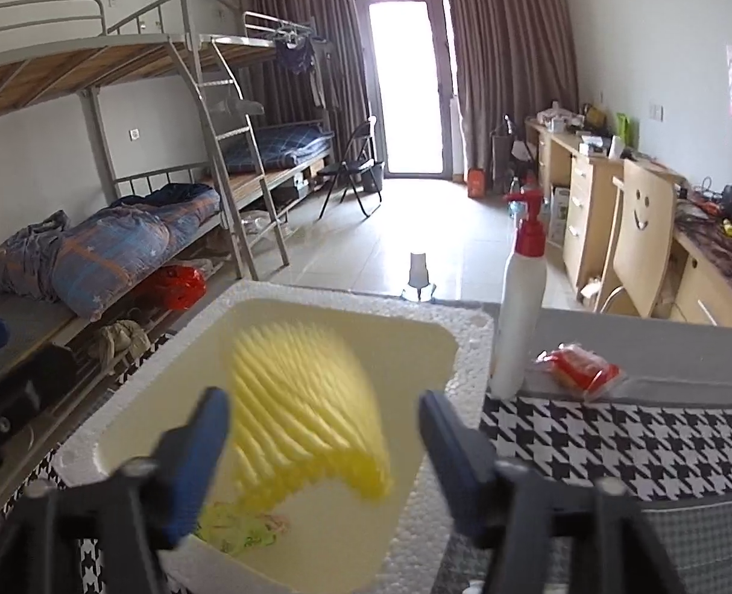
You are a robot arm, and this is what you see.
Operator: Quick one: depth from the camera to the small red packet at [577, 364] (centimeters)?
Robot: It's about 34 centimeters away.
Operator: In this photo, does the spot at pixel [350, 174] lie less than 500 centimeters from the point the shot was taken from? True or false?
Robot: true
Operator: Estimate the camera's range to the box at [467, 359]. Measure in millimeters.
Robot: Close to 169 millimeters.
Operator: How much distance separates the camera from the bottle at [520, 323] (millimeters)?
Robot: Its depth is about 299 millimeters.
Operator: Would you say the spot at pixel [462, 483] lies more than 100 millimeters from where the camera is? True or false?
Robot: false
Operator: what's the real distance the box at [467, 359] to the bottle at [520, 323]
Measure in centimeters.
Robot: Best guess: 16 centimeters.
